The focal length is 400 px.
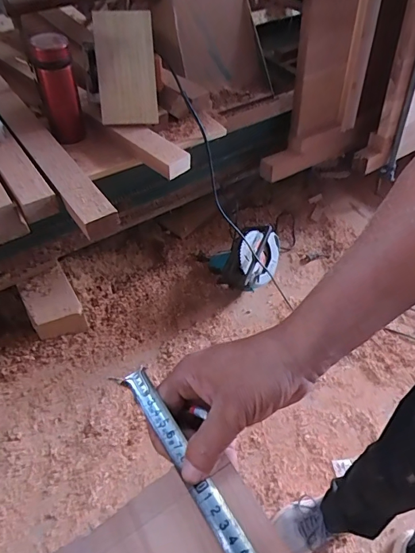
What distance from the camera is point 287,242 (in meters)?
1.69

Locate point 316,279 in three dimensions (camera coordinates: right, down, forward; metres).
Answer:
(0.425, 0.010, 1.561)

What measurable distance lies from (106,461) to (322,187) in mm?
1590

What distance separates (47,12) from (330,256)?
1262 mm

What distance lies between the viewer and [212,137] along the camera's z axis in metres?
1.16

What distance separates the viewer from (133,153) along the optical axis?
3.362ft

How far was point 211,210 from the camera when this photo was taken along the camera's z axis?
1689 mm

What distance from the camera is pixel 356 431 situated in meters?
1.20

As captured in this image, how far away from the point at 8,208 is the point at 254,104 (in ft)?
3.66

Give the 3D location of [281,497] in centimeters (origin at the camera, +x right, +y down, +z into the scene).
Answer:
(19.6, 58.6, 106.1)

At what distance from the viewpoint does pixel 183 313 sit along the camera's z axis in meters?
1.39

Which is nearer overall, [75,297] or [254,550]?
[254,550]

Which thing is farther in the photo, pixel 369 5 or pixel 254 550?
pixel 369 5

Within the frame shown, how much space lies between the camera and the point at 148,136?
1036 mm

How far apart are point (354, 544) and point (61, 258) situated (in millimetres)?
1158

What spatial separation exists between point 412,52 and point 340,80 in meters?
0.25

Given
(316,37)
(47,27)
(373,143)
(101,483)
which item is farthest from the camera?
(373,143)

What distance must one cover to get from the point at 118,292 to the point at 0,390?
1.492 feet

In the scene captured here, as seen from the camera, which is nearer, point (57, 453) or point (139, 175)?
point (57, 453)

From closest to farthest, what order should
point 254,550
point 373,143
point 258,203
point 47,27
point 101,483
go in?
point 254,550
point 101,483
point 47,27
point 373,143
point 258,203

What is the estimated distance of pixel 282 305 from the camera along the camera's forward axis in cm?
146.4

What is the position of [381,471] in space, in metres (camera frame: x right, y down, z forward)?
(0.311, 0.347, 0.714)

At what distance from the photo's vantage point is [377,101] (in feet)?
5.74
